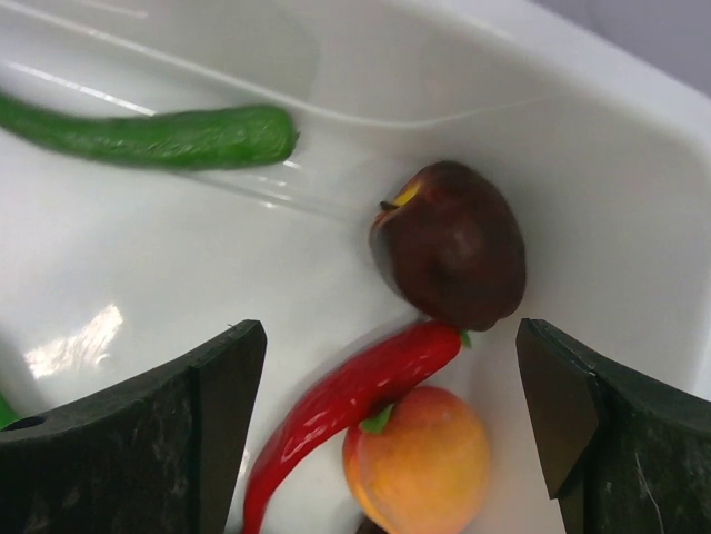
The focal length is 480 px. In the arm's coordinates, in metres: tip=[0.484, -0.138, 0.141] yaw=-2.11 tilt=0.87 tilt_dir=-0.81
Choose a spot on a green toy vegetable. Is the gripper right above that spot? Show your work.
Green toy vegetable: at (231, 138)
Going straight down, the gripper lands at: (331, 294)
Error right in the picture ≈ -0.049 m
Error up in the picture ≈ 0.074 m
Picture right, in the arm's axes = (cos(yaw), sin(yaw)) = (cos(-2.11), sin(-2.11)) = (-0.513, -0.858)
Picture up, in the arm's axes = (-sin(yaw), cos(yaw)) = (0.858, -0.513)
Move = error right · picture right + error up · picture up = -0.049 · (-0.513, -0.858) + 0.074 · (0.858, -0.513) = (0.089, 0.004) m
New position = tip + move = (0.484, -0.138) + (0.089, 0.004) = (0.573, -0.134) m
Distance to move = √(0.089² + 0.004²) = 0.089 m
Lined up (within 0.02 m)? 0.089 ≥ 0.02, so no
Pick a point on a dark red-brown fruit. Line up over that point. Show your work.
Dark red-brown fruit: at (447, 244)
Going straight down, the gripper lands at: (331, 294)
Error right in the picture ≈ 0.040 m
Error up in the picture ≈ 0.027 m
Picture right, in the arm's axes = (cos(yaw), sin(yaw)) = (cos(-2.11), sin(-2.11)) = (-0.513, -0.858)
Picture up, in the arm's axes = (-sin(yaw), cos(yaw)) = (0.858, -0.513)
Move = error right · picture right + error up · picture up = 0.040 · (-0.513, -0.858) + 0.027 · (0.858, -0.513) = (0.003, -0.048) m
New position = tip + move = (0.484, -0.138) + (0.003, -0.048) = (0.487, -0.186) m
Distance to move = √(0.003² + (-0.048)²) = 0.048 m
Lined up before the move (within 0.02 m)? 0.048 ≥ 0.02, so no
